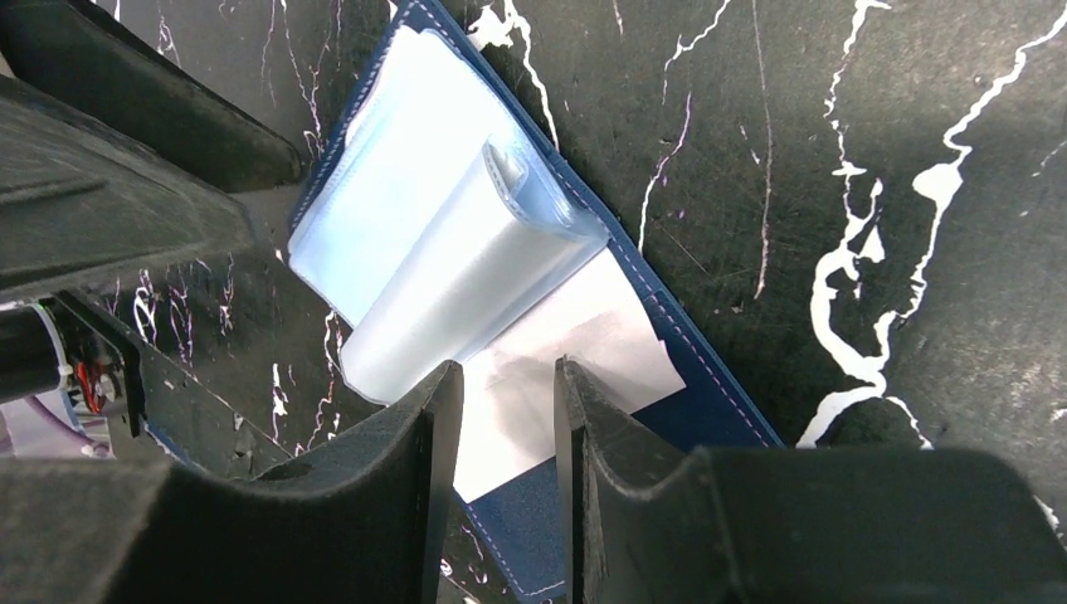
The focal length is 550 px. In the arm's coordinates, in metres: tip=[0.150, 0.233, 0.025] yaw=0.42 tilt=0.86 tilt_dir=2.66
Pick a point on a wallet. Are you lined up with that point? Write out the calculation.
Wallet: pixel (705, 415)
Spot straight below the gripper: (527, 362)
Error right in the picture ≈ 0.050 m
Error up in the picture ≈ -0.005 m
Picture right, in the arm's axes = (cos(yaw), sin(yaw)) = (cos(0.42), sin(0.42)) = (0.913, 0.408)
Picture up, in the arm's axes = (-sin(yaw), cos(yaw)) = (-0.408, 0.913)
Move = error right × picture right + error up × picture up = 0.050 × (0.913, 0.408) + (-0.005) × (-0.408, 0.913) = (0.048, 0.016) m
New position = tip + move = (0.150, 0.233) + (0.048, 0.016) = (0.198, 0.249) m
Distance to move = √(0.048² + 0.016²) = 0.051 m
Lined up (within 0.02 m)? 0.051 ≥ 0.02, so no
